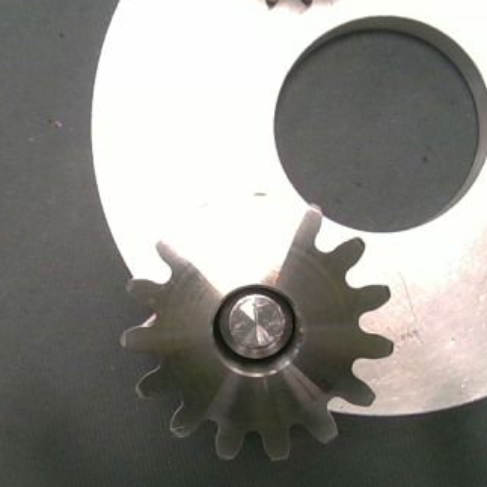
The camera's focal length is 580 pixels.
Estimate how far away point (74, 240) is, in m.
0.151
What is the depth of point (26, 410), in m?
0.154
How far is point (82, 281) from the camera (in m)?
0.151
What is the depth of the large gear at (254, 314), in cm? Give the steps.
True size: about 4.4 cm
Edge pixels: (235, 232), (288, 453)
Apparent size = sqrt((288 - 235)^2 + (453 - 232)^2) = 227 px
Depth = focal length * true size / apparent size = 580 * 4.4 / 227 = 11.2 cm
